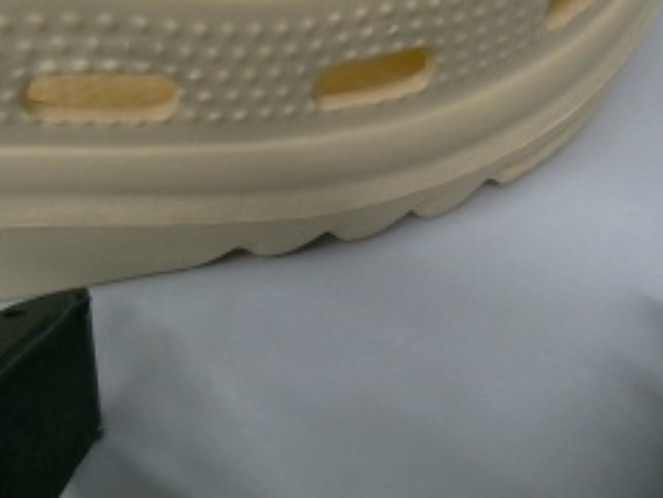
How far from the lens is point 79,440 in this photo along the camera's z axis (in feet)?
0.267

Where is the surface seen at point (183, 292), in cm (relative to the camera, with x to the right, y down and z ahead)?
(-2.7, 0.8, 10.9)

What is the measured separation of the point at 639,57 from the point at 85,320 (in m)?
0.126

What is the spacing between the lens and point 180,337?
0.105 metres

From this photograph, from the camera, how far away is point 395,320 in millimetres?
107

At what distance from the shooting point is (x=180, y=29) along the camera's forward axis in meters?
0.074

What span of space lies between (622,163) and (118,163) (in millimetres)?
95

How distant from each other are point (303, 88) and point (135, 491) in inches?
2.62

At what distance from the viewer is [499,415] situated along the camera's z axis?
99 millimetres

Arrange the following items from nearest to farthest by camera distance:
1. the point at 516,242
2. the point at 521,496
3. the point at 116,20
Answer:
the point at 116,20
the point at 521,496
the point at 516,242

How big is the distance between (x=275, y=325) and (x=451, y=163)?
41 mm

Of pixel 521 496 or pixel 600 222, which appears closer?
pixel 521 496

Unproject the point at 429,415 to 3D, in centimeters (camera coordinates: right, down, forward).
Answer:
(1.6, 2.7, 9.9)

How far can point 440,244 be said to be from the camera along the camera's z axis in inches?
4.47

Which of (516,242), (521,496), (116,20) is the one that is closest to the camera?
(116,20)

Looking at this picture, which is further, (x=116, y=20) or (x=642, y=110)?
(x=642, y=110)

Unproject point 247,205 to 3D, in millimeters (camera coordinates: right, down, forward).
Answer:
(-13, -7, 96)

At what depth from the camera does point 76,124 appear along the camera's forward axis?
0.080 metres

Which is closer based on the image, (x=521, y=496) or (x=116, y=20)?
(x=116, y=20)

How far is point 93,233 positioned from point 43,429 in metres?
0.033

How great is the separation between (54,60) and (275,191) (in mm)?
36

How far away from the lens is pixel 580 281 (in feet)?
0.361

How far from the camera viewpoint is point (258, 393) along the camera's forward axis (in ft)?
0.331
